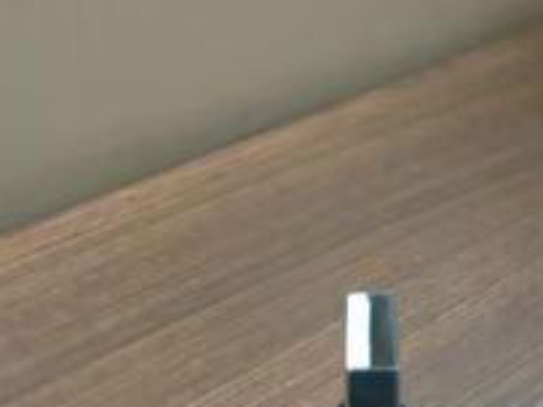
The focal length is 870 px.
1. Please report the distance between the lens and point (322, 119).
A: 5.5 inches
B: 11.0 inches
C: 43.8 inches
D: 21.9 inches
D
2. How far back from the lens is point (316, 328)?
A: 17.5 inches
B: 4.9 inches
C: 9.3 inches
A
3. Say the depth of point (458, 368).
A: 9.9 inches
B: 17.1 inches
B
4. What's nearer the camera in this picture, point (108, 215) or point (450, 397)?
A: point (450, 397)
B: point (108, 215)
A
5. the depth at point (167, 210)?
A: 19.5 inches
B: 12.7 inches
A
6. From the camera, how far is point (137, 215)?
A: 19.4 inches
B: 13.3 inches
A
